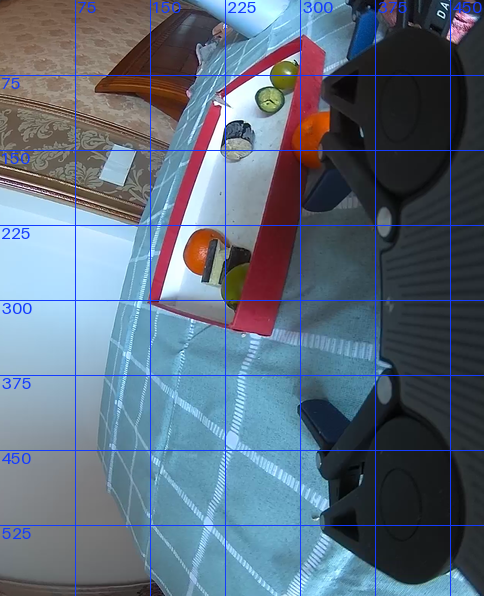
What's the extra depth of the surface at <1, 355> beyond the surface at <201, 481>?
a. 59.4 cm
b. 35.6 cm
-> b. 35.6 cm
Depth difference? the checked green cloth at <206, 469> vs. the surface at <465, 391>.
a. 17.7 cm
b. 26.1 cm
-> a. 17.7 cm
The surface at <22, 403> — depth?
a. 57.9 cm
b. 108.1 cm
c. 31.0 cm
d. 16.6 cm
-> a. 57.9 cm
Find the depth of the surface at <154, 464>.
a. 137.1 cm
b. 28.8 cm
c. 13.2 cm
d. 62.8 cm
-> b. 28.8 cm
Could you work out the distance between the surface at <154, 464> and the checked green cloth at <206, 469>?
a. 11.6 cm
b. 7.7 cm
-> a. 11.6 cm
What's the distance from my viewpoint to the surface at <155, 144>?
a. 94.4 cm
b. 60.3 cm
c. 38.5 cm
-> a. 94.4 cm
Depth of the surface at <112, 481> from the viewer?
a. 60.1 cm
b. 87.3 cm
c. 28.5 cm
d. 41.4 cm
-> d. 41.4 cm
